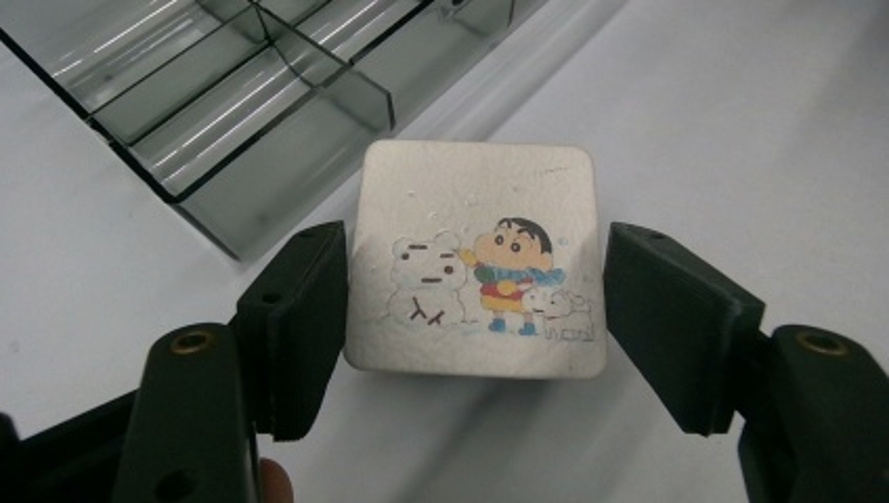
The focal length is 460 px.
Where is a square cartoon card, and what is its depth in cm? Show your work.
Pixel: (476, 298)
Opposite edges: (354, 254), (601, 264)
Size in pixels = sqrt((601 - 354)^2 + (264 - 254)^2) = 247 px
Actual size ≈ 5.2 cm
Depth = focal length * actual size / size in pixels = 460 * 5.2 / 247 = 9.7 cm
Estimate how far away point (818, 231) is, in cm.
13.7
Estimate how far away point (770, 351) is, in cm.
6.5
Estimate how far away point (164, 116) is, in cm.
15.8
